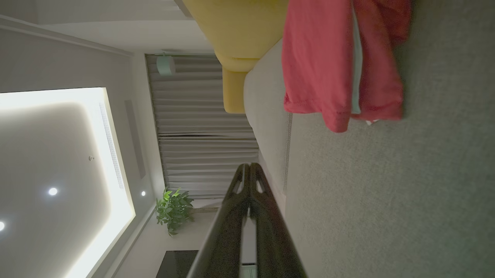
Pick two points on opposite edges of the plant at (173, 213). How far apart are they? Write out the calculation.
Real size ≈ 70.8 cm
Edge pixels: (173, 194), (174, 235)
Size in pixels = √((174 - 173)² + (235 - 194)²) = 41 px
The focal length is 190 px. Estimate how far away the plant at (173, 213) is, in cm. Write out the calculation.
Depth = focal length · real size / size in pixels = 190 · 70.8 / 41 = 328.1 cm
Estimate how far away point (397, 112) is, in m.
0.13
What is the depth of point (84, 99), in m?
2.41
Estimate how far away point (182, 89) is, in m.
3.48
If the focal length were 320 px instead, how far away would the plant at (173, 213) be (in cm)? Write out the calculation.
Depth = focal length · real size / size in pixels = 320 · 70.8 / 41 = 552.6 cm
